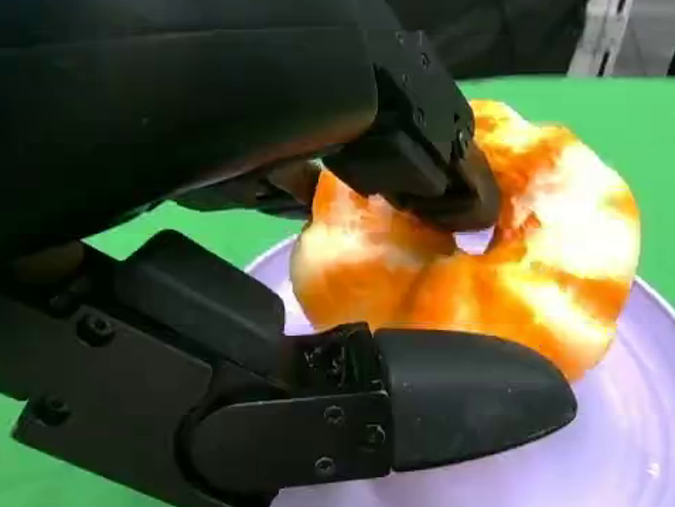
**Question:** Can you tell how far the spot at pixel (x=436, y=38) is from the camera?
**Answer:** 90 centimeters.

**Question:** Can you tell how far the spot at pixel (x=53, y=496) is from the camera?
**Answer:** 19 centimeters.

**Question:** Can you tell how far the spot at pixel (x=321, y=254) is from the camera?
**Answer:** 15 centimeters.

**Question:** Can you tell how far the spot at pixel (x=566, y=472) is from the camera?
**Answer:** 19 centimeters.

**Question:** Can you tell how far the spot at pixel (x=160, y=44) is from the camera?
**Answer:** 6 centimeters.

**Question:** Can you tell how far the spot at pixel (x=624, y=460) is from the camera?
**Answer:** 19 centimeters.

